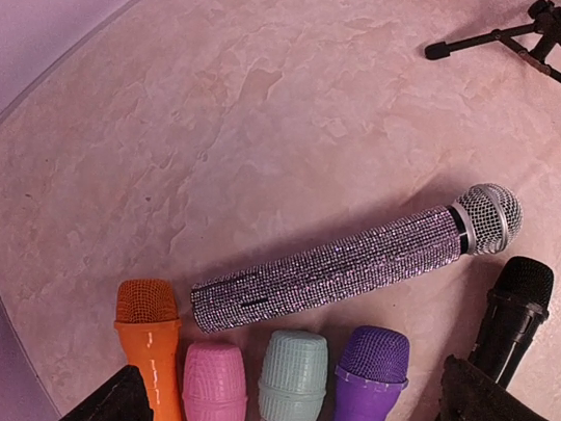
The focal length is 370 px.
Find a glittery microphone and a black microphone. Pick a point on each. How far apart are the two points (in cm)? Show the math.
Glittery microphone: at (417, 244), depth ≈ 22.2 cm
Black microphone: at (518, 299), depth ≈ 20.3 cm
Difference across the image ≈ 7.9 cm
Depth difference = 22.2 − 20.3 = 1.9 cm
Total distance = √(difference across the image² + depth difference²) = √(7.9² + 1.9²) = 8.1 cm
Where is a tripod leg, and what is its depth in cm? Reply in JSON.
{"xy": [439, 50], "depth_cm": 29.0}
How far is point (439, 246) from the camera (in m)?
0.221
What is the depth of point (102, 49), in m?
0.336
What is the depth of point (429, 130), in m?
0.282
